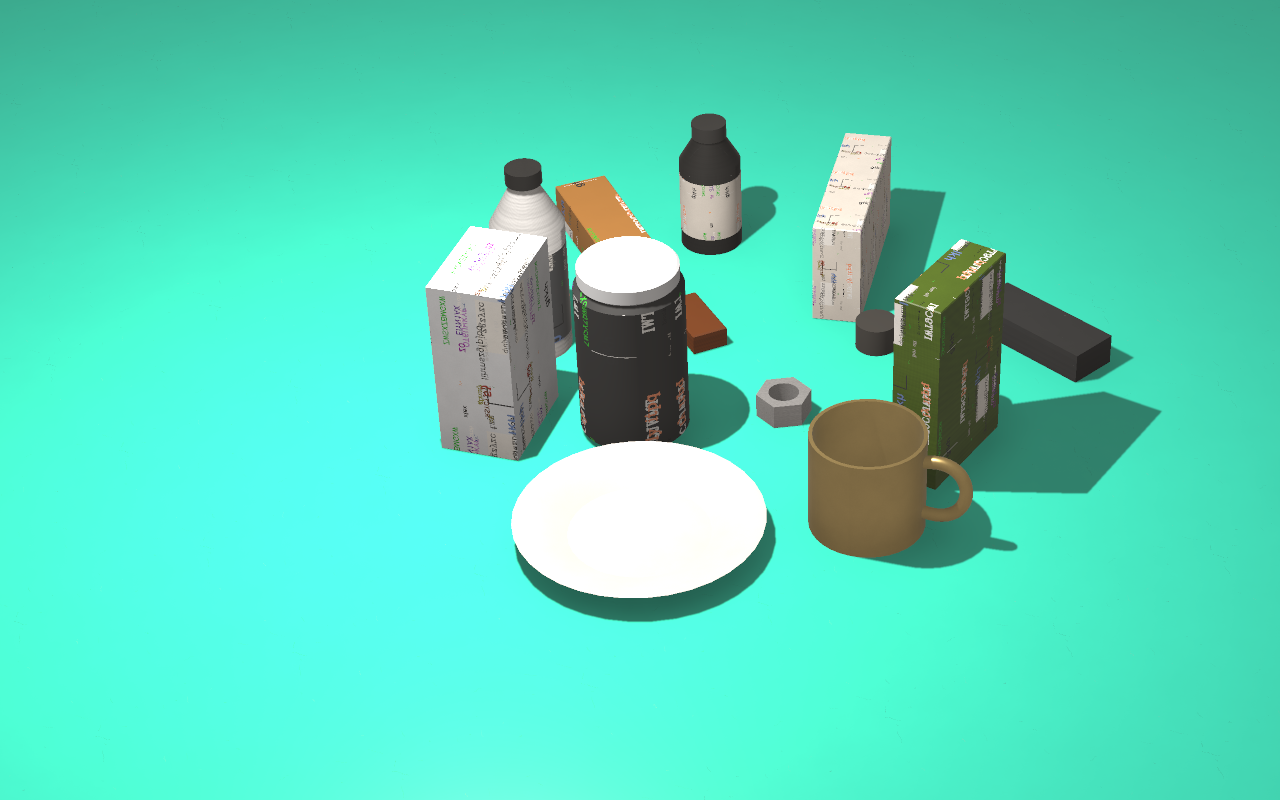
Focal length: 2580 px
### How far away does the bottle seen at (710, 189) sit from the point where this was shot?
2.21 m

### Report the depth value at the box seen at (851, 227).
2.11 m

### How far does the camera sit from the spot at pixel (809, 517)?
1.93 m

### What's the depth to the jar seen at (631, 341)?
1.95 m

